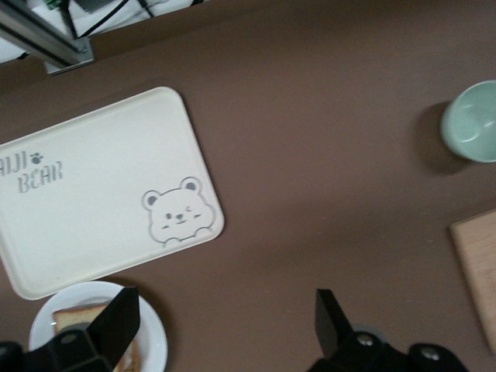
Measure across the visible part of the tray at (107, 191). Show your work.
Real size ≈ 27.2 cm
Edge pixels: (70, 120), (123, 269)
Size in pixels = √((123 - 70)² + (269 - 120)²) = 158 px
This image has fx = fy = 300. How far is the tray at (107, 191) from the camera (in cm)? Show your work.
Distance = focal length × real size / size in pixels = 300 × 27.2 / 158 = 51.6 cm
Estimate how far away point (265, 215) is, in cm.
51.1
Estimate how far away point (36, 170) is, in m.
0.514
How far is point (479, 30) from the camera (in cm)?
49.0
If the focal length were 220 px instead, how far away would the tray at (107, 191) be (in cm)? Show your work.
Distance = focal length × real size / size in pixels = 220 × 27.2 / 158 = 37.9 cm
